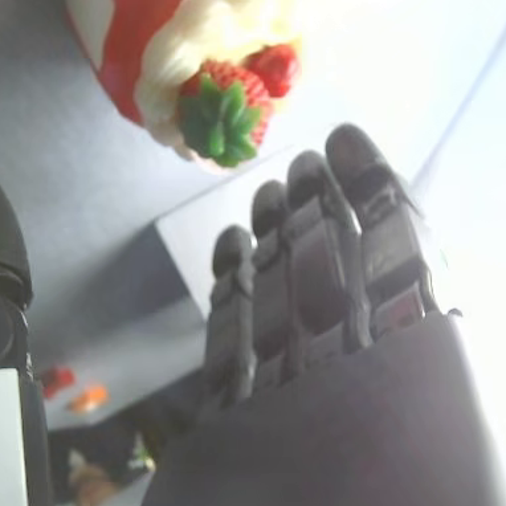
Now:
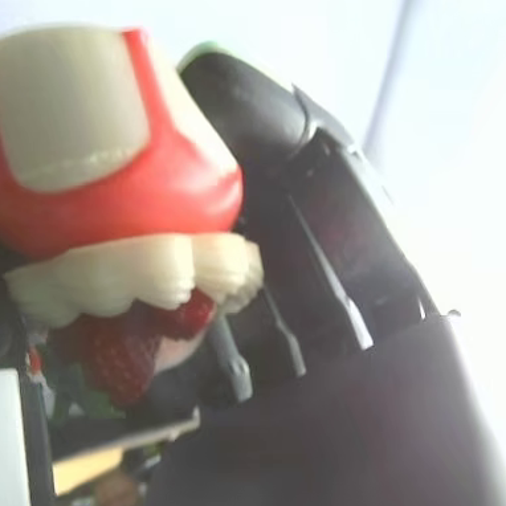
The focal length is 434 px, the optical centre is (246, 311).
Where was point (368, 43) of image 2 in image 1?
[456, 75]
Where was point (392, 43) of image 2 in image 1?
[476, 75]
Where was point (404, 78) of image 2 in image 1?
[479, 112]
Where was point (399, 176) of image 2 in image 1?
[452, 208]
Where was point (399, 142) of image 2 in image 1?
[459, 174]
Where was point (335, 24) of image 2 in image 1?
[433, 55]
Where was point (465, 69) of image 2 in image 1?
out of view
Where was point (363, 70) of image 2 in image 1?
[441, 102]
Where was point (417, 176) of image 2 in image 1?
[474, 210]
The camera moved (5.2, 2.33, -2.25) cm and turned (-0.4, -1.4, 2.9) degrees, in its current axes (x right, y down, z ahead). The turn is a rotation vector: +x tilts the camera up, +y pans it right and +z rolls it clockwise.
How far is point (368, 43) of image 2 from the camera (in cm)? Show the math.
Match in image 1: (456, 75)
Lens distortion: small
With the camera's turn undone = (456, 75) rotated by (0.4, 1.4, -2.9) degrees = (458, 57)
Shift in x = 458 − 368 = 90 px
Pixels from centre = 458 − 246 = 212 px
Depth = (focal length × move right − pixels from centre × move ahead) / shift = (434 × 5.2 − 212 × (-2.25)) / 90 = (2256.8 − (-477)) / 90 = 2733.8 / 90 = 30.4 cm
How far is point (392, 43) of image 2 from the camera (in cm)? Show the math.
Match in image 1: (476, 75)
Lens distortion: small
With the camera's turn undone = (476, 75) rotated by (0.4, 1.4, -2.9) degrees = (478, 56)
Shift in x = 478 − 392 = 86 px
Pixels from centre = 478 − 246 = 232 px
Depth = (focal length × move right − pixels from centre × move ahead) / shift = (434 × 5.2 − 232 × (-2.25)) / 86 = (2256.8 − (-522)) / 86 = 2778.8 / 86 = 32.3 cm
